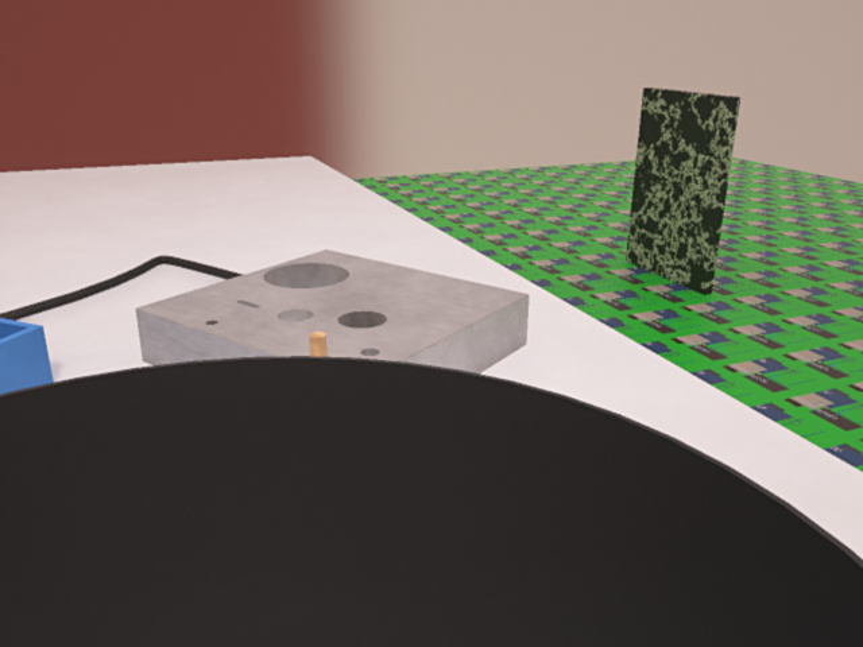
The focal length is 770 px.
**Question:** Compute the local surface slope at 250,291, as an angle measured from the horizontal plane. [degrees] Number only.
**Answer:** 0

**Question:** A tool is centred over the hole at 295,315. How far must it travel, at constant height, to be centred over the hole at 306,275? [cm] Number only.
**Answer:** 7

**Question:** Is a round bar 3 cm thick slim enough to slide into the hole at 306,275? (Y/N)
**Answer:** Y

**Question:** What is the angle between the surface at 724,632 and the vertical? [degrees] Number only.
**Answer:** 6

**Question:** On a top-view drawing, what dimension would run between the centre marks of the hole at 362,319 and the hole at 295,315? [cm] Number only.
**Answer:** 4

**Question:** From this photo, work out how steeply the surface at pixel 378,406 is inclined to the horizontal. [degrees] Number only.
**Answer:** 88

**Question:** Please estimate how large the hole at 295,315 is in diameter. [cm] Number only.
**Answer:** 2

